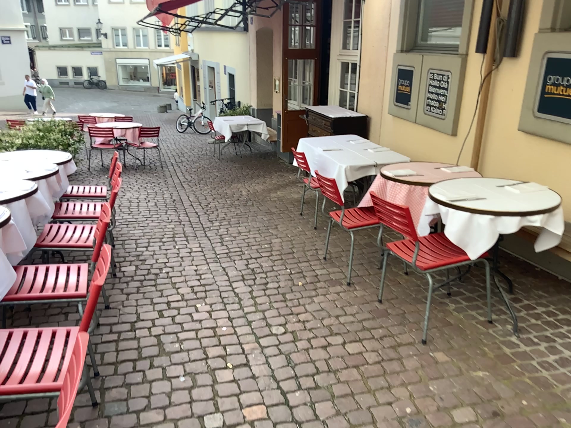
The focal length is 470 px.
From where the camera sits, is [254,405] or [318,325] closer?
[254,405]

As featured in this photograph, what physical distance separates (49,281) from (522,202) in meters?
2.49

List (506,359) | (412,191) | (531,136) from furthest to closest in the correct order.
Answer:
1. (531,136)
2. (412,191)
3. (506,359)

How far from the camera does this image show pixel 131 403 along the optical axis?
2102 mm

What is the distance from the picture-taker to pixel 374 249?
4023 mm

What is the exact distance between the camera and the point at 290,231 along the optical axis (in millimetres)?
4559

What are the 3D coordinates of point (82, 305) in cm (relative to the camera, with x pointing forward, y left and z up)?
(271, 113, -52)

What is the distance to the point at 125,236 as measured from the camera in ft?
14.4

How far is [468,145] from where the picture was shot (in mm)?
4289

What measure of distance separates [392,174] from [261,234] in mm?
1556

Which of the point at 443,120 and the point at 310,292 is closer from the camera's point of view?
the point at 310,292

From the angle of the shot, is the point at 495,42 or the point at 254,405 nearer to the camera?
the point at 254,405

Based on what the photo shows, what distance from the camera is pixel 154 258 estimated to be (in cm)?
390

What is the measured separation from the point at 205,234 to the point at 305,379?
8.10 feet

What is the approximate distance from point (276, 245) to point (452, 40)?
96.3 inches

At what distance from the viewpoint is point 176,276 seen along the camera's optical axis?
3551 mm

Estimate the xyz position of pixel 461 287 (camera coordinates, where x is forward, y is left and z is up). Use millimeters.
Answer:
(3227, -1230, -499)

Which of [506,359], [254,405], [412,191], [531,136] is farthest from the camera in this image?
[531,136]

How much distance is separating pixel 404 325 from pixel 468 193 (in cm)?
85

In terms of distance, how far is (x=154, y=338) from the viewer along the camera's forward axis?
8.69ft

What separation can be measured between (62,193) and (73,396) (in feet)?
11.1

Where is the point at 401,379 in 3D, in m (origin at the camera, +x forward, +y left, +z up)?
(2.27, -0.58, -0.79)

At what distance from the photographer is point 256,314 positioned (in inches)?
117
